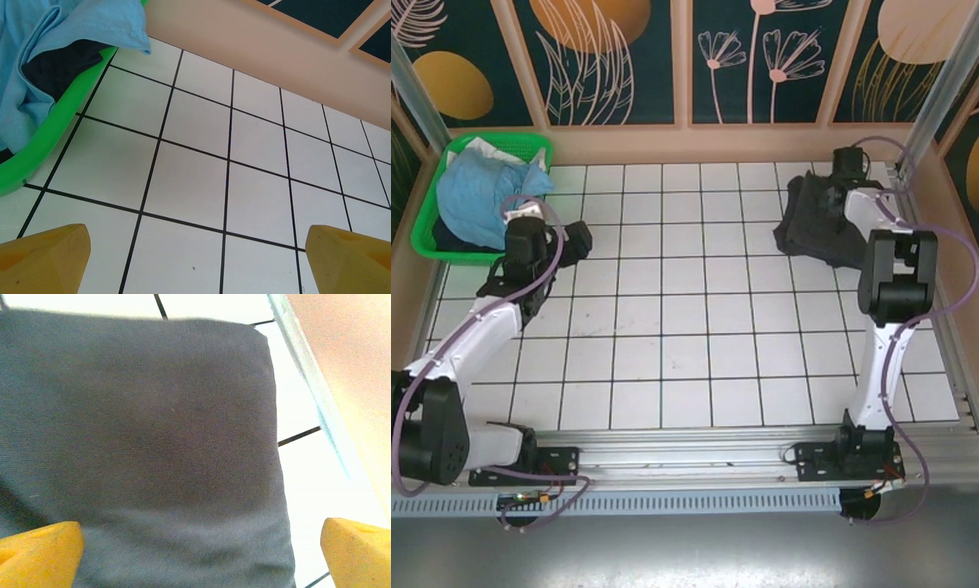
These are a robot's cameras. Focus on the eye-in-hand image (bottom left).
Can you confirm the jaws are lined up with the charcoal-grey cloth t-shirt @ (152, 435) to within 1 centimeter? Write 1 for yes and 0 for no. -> 0
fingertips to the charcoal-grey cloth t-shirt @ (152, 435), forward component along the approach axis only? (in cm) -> approx. 7.8 centimeters
